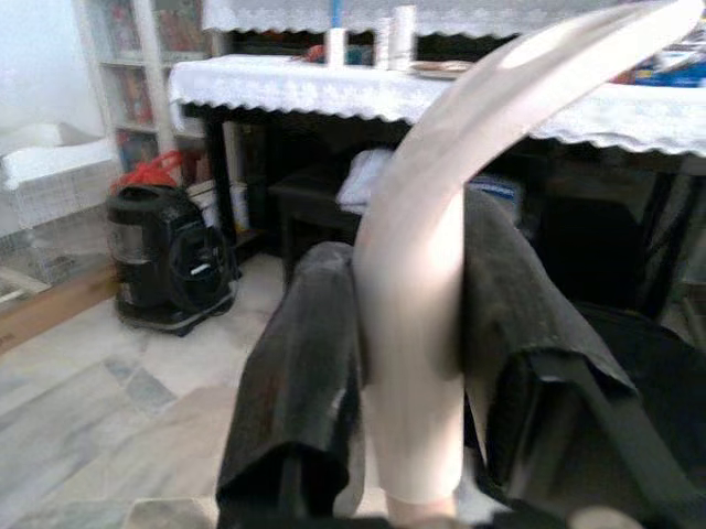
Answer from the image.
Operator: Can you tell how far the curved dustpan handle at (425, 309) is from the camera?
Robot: 73 millimeters
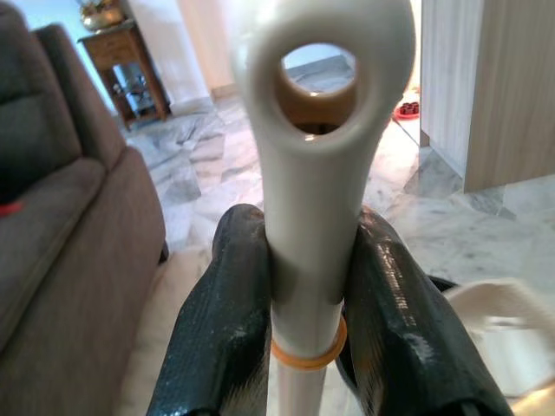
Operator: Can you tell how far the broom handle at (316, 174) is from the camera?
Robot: 63 millimeters
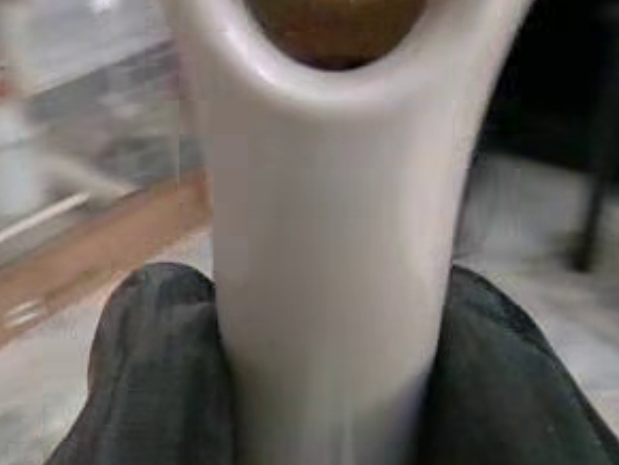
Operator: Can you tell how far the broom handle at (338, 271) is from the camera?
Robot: 70 millimeters
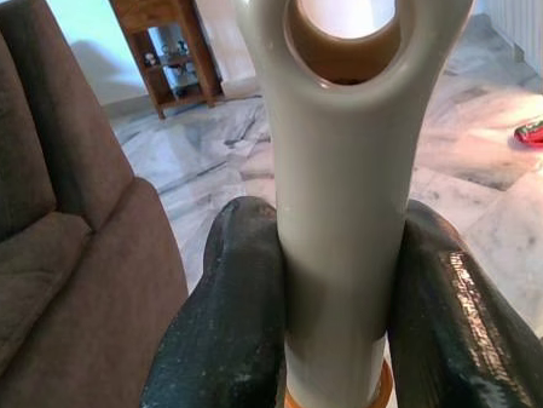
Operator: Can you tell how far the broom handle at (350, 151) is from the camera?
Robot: 65 millimeters
